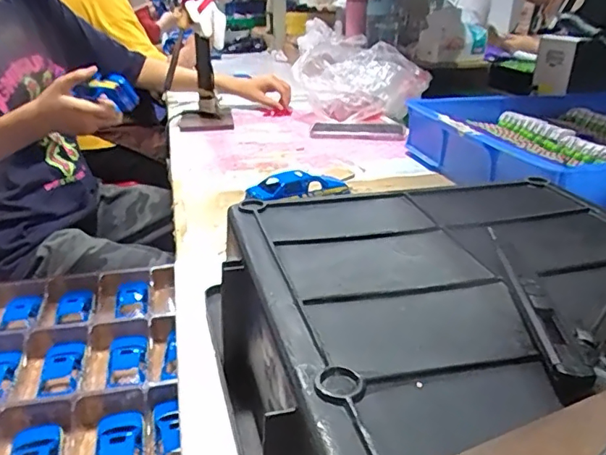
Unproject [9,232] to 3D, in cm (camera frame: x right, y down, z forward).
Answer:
(-52.9, 0.8, 94.6)

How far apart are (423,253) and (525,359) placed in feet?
0.35

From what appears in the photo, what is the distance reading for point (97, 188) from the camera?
119.4cm

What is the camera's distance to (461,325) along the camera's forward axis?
263 millimetres

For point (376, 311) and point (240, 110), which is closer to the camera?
point (376, 311)

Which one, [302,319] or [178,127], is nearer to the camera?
[302,319]

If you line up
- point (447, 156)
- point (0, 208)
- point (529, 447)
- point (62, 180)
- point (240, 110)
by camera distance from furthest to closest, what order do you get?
1. point (240, 110)
2. point (62, 180)
3. point (0, 208)
4. point (447, 156)
5. point (529, 447)

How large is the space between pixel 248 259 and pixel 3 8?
95.7 centimetres

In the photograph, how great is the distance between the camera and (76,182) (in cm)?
108.2

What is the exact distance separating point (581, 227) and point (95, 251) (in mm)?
838

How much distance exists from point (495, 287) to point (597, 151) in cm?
50.8

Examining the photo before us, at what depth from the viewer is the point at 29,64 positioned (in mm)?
1019

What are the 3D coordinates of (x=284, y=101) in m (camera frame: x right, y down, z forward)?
(-0.039, -0.271, 1.135)

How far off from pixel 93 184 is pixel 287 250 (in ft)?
3.25

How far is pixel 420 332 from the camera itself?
0.26 m

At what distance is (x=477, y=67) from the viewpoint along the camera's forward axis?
1.48m

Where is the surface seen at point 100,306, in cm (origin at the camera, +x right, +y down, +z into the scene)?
(-32.3, 12.5, 83.6)

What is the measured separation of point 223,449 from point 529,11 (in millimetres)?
2525

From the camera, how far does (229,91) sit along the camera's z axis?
116.1 cm

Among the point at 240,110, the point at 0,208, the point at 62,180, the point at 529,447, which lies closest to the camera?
the point at 529,447

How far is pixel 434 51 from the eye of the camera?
1.48 meters

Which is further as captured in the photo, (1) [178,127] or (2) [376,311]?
(1) [178,127]

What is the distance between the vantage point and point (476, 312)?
27.5 cm
